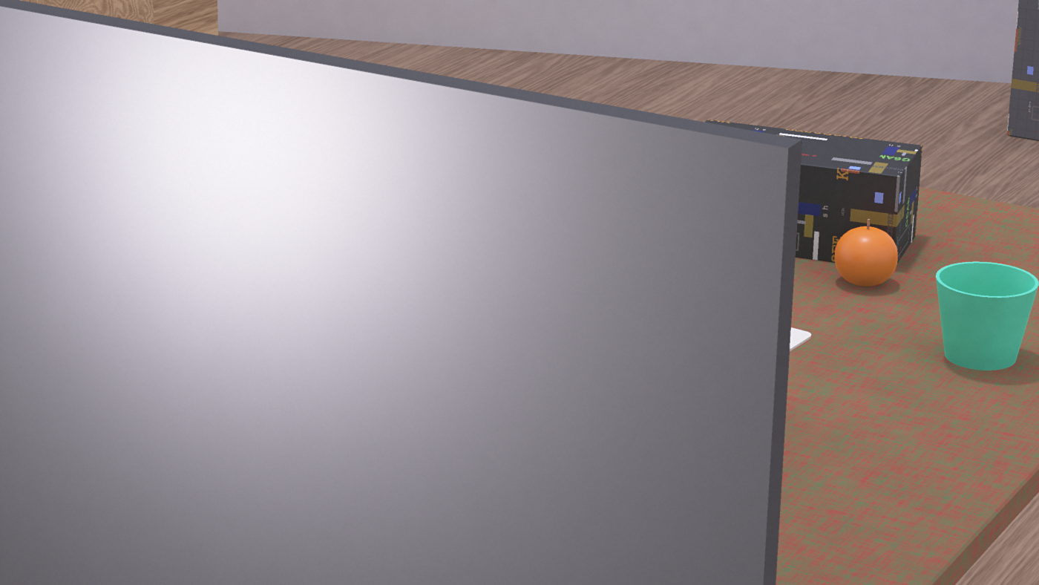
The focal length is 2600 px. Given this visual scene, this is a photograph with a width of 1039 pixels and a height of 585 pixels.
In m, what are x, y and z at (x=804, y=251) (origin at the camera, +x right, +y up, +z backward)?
(0.286, 0.041, -2.603)

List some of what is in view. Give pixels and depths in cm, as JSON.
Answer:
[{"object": "cup", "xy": [984, 312], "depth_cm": 231.0}]

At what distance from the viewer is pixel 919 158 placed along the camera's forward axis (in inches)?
103.74

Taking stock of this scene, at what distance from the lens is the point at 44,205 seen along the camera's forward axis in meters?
1.810

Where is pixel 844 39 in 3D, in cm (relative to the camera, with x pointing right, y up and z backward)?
(68.7, 53.5, -549.5)

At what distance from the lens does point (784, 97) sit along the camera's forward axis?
533.5 cm

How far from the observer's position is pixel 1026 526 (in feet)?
11.393

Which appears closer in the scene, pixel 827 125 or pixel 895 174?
pixel 895 174

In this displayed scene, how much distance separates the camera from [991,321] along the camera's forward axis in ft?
7.593

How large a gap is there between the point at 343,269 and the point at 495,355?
4.74 inches

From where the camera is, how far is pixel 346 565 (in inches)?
69.76

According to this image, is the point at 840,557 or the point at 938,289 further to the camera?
the point at 938,289

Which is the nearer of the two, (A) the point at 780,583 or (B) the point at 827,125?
(A) the point at 780,583

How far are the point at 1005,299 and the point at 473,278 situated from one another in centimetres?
80.2

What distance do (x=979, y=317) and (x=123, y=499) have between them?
0.839 m

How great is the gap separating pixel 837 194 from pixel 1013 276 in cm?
25.4

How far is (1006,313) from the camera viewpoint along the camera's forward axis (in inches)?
91.01

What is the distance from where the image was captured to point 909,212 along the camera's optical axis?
8.599 ft
